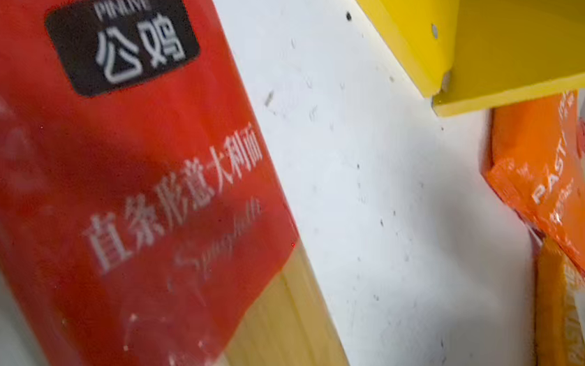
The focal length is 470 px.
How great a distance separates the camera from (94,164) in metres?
0.11

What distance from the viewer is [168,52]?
0.13 metres

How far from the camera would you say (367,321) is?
232mm

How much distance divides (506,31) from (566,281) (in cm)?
22.9

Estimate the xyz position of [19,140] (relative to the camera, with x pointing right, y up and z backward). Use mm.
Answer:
(-58, 9, -101)

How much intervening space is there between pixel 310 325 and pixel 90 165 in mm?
98

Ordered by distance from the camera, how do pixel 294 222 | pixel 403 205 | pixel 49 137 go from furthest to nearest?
1. pixel 403 205
2. pixel 294 222
3. pixel 49 137

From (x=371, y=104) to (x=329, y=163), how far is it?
0.05m

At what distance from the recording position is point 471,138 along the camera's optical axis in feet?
1.21

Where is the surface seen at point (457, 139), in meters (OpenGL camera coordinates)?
(0.122, 0.031, -0.346)

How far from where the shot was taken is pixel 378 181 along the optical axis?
0.834 ft

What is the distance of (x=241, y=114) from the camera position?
15.4 cm

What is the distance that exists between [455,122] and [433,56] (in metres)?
0.07

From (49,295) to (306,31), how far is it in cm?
15.4

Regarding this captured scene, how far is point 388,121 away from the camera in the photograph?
268 mm

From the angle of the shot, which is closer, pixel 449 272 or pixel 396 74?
pixel 396 74

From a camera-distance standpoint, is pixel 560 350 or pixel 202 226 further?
pixel 560 350

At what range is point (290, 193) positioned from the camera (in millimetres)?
198

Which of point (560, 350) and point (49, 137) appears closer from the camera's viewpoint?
point (49, 137)

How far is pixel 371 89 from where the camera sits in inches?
10.18

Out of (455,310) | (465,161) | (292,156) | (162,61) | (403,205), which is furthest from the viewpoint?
(465,161)

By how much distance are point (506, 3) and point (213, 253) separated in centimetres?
28.5

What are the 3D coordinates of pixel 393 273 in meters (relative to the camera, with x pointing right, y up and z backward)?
(0.054, -0.043, -0.255)
